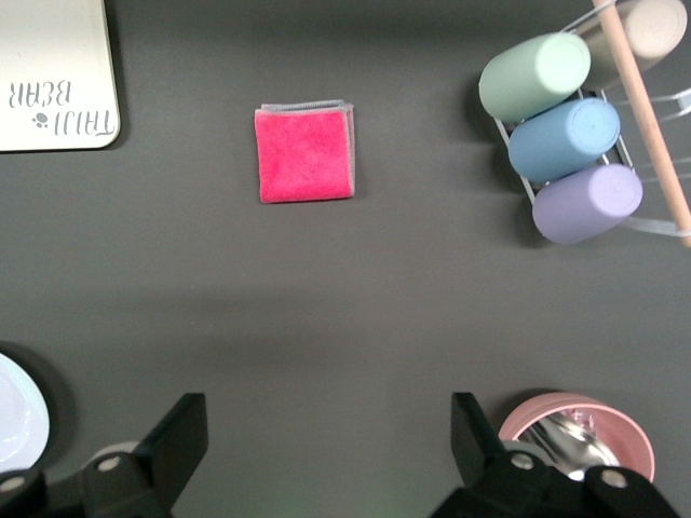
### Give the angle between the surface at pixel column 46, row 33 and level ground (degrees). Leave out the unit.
2

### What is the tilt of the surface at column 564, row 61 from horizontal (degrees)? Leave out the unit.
1

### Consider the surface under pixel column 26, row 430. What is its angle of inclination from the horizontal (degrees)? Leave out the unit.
22

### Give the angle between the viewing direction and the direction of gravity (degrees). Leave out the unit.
11

